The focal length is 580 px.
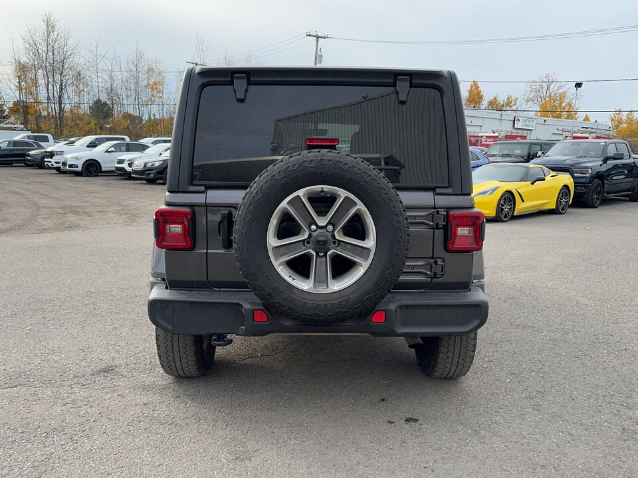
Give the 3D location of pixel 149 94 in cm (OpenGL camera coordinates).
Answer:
(-1550, 1320, -5278)

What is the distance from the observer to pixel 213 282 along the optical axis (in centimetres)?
344

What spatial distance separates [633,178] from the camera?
17.9 metres

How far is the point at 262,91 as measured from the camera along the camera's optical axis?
347 centimetres

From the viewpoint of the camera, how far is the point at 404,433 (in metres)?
3.30

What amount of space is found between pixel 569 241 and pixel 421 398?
25.3 ft

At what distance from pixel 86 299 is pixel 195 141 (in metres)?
3.40

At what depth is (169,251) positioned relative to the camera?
3426 mm

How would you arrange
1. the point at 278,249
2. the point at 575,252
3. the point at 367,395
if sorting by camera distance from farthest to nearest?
1. the point at 575,252
2. the point at 367,395
3. the point at 278,249

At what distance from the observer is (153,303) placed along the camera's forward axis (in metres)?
3.39

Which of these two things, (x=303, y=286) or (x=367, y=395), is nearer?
(x=303, y=286)

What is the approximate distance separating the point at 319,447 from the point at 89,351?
2.32 meters

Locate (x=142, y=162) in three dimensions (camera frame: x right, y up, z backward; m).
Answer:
(-6.75, 2.94, -22.11)

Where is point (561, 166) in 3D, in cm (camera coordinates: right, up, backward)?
(687, 204, -1636)

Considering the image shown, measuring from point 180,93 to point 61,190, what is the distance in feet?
56.7

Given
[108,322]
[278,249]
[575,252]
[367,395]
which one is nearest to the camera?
[278,249]

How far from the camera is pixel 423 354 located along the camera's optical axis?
4242 millimetres

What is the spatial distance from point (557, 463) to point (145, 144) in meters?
25.3

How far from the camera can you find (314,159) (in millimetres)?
3012

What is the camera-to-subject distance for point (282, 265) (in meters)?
3.12

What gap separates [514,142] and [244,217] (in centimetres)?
2060

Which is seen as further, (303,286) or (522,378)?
(522,378)

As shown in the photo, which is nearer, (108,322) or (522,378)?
(522,378)
